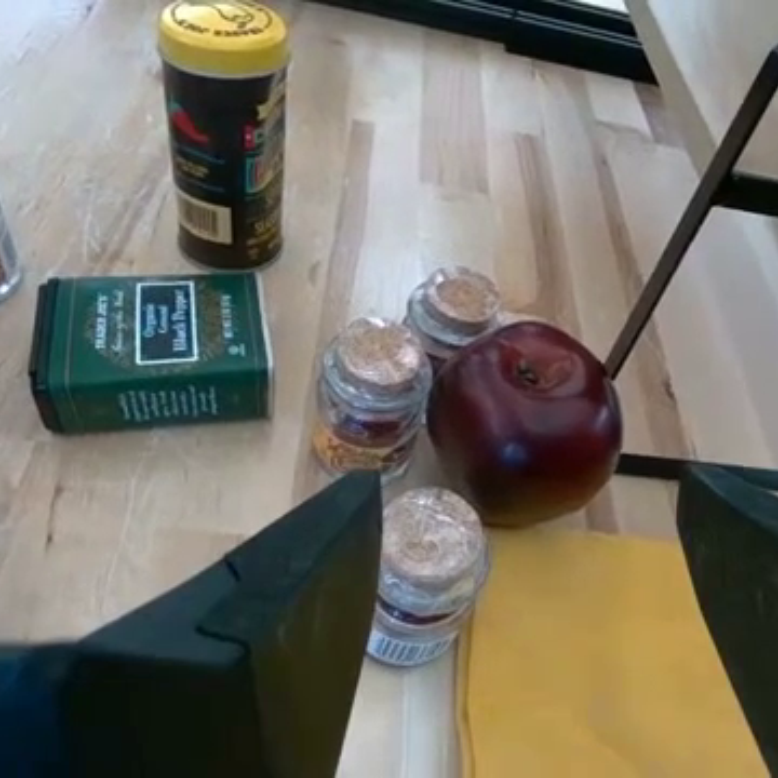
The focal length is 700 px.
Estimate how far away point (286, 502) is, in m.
0.26
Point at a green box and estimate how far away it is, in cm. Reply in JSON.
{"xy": [152, 357], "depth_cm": 25.2}
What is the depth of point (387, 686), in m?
0.23
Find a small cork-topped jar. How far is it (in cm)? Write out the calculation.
Location: (377, 377)
Edges: (321, 391), (423, 404)
Size in pixels = sqrt((423 - 321)^2 + (404 - 391)^2) = 103 px
Actual size ≈ 3.6 cm
Distance = focal length * actual size / size in pixels = 700 * 3.6 / 103 = 24.5 cm
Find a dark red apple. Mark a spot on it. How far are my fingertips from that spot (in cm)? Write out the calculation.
Where the fingertips would meet: pixel (532, 503), depth ≈ 10.9 cm
Dark red apple: pixel (521, 400), depth ≈ 22.7 cm
Ahead = object depth - fingertip depth = 22.7 - 10.9 = 11.8 cm
Right of the fingertips ≈ 0.8 cm
Down from the fingertips ≈ -1.3 cm
Straight-line distance = sqrt(ahead^2 + right^2 + down^2) = sqrt(11.8^2 + 0.8^2 + (-1.3)^2) = 11.9 cm
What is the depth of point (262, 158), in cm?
29.6
